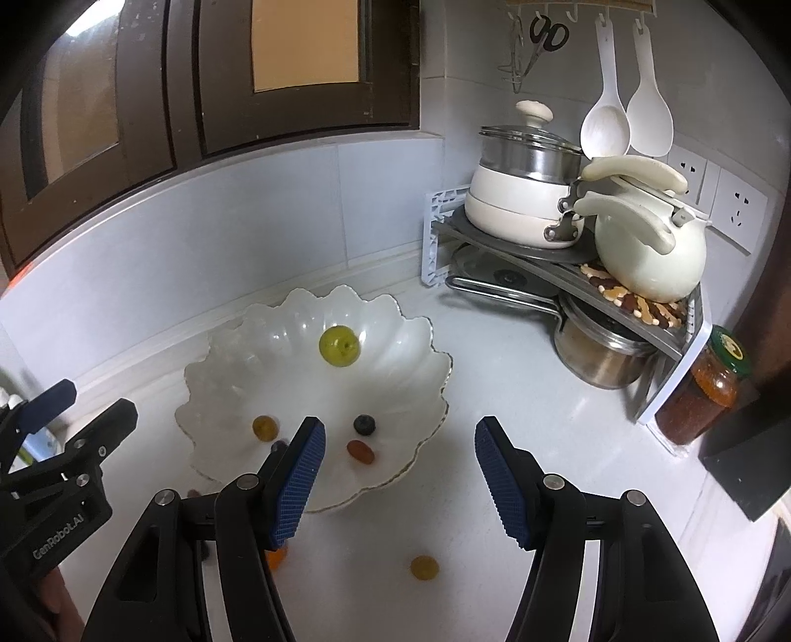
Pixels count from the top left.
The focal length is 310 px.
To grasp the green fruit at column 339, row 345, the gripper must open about 4.6 centimeters.
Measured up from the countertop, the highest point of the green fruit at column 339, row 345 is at 5.5 centimeters.
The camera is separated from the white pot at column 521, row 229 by 32.9 centimeters.
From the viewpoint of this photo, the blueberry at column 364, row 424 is 29.1 centimeters away.
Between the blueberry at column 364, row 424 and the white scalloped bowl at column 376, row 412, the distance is 3.0 centimeters.
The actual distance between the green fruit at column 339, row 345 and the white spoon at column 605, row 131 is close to 42.8 centimeters.
